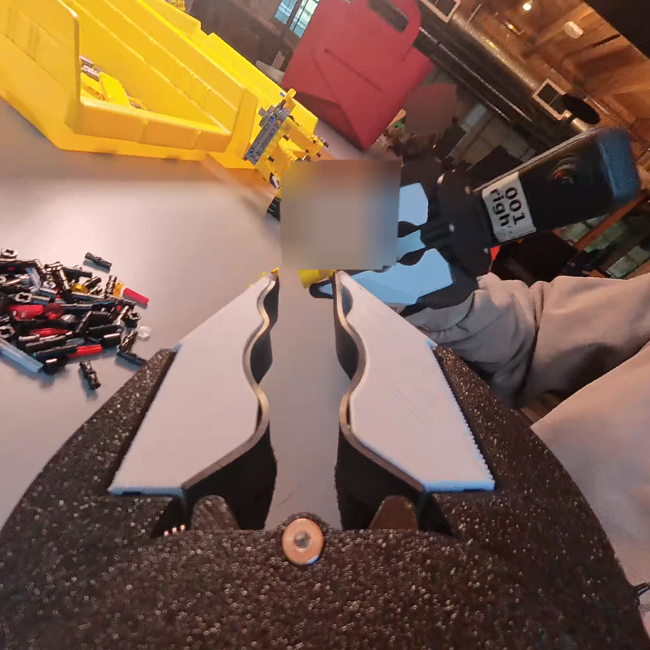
Camera-to-spot at pixel x=237, y=46 range?
Answer: Around 33.4 inches.
Estimate depth: the partly built yellow model @ x=278, y=133.
Answer: Around 15.7 inches.
Can you tell how far the spot at pixel x=65, y=467 is from the camera?
Answer: Around 2.5 inches.
Tell me the distance from the viewpoint to the spot at pixel x=50, y=130.
Answer: Around 11.2 inches.
From the camera, how far is the spot at pixel x=21, y=40?
Answer: Around 10.1 inches.
